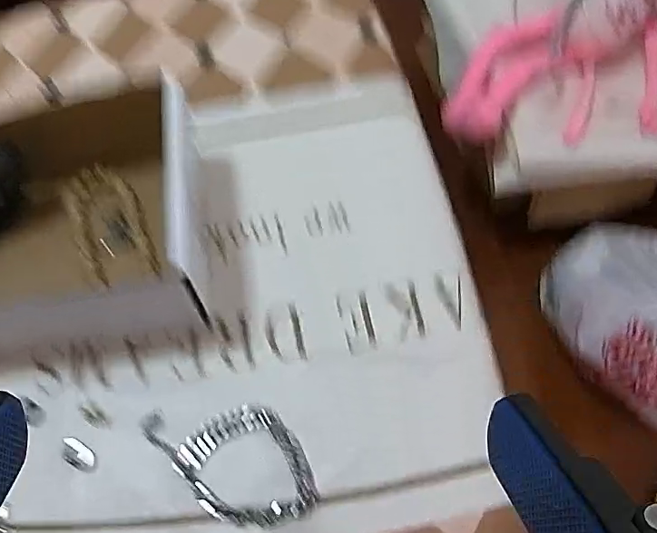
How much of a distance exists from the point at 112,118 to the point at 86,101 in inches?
0.77

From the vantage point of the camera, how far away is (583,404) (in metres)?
0.707

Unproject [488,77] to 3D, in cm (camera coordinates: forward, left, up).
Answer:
(68.1, -21.4, 24.2)

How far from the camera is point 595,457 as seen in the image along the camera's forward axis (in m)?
0.675

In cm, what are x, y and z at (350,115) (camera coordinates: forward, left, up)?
(35.0, -1.5, 9.6)

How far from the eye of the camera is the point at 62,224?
0.313 m

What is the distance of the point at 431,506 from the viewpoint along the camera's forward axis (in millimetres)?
251

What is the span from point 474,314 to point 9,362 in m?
0.258

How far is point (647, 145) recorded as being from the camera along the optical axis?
64.5cm

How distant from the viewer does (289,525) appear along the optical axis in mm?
246

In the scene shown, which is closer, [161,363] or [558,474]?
[558,474]

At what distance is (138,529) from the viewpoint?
0.241m

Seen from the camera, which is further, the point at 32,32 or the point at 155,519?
the point at 32,32

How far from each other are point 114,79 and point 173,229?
0.200m

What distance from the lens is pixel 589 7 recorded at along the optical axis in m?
0.653

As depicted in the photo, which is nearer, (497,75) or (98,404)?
(98,404)

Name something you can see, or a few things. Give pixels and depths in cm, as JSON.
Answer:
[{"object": "open cardboard box", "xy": [44, 220], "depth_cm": 31.4}, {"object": "white printed cloth", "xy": [352, 256], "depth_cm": 30.7}]

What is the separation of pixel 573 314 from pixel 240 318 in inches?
20.70
